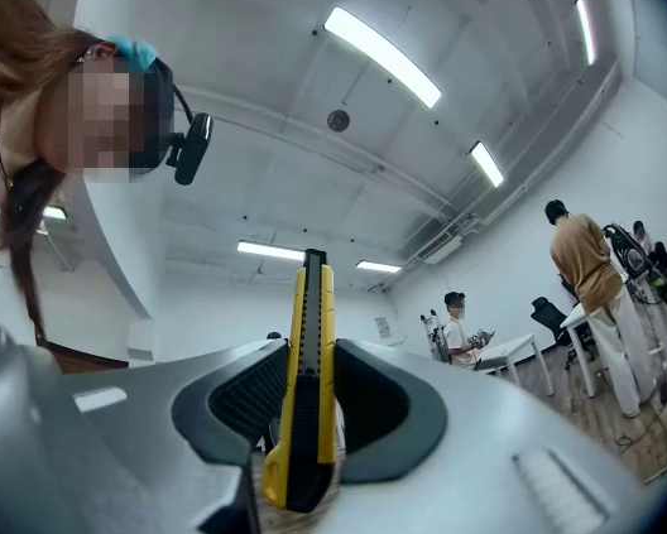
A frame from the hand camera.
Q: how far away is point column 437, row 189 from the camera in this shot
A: 314 centimetres.
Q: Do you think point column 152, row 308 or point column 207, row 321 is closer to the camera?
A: Point column 152, row 308.
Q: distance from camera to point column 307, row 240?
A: 328 centimetres.
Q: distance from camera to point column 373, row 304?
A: 477 centimetres.
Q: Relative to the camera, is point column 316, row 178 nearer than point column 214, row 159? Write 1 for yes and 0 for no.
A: 0
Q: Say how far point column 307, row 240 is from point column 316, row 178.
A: 120 centimetres.
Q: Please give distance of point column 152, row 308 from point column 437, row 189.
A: 513 centimetres.
